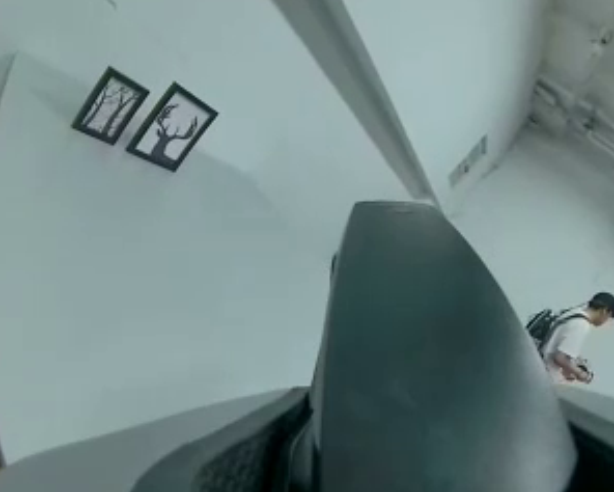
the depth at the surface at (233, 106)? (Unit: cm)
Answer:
Roughly 112.1 cm
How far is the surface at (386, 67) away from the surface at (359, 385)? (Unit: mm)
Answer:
Roughly 1380 mm
